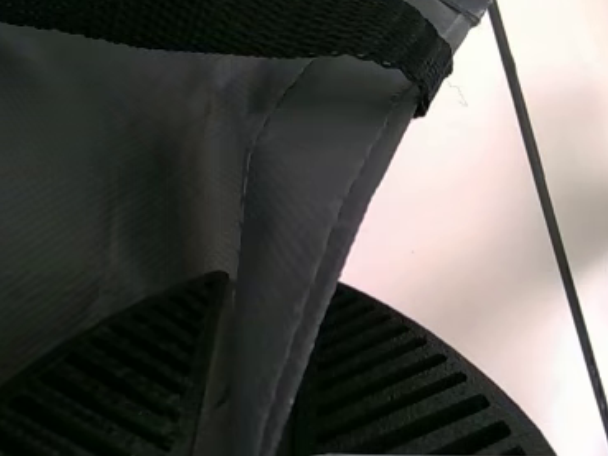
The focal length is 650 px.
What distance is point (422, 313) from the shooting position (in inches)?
17.55

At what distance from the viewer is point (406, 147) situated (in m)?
0.462

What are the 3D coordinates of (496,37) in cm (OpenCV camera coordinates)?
(16.7, -16.5, 55.5)

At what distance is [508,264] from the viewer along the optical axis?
0.515 m

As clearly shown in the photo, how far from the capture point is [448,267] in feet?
1.545

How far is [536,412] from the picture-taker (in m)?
0.509

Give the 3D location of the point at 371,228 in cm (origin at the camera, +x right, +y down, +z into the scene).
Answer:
(4.5, 0.0, 42.8)

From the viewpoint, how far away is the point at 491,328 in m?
0.489

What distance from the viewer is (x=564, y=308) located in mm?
556

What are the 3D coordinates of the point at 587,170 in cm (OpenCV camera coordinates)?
(27.3, -5.5, 61.5)

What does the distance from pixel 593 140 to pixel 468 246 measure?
23.9 centimetres

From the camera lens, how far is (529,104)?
569mm

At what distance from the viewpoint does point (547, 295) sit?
0.543m
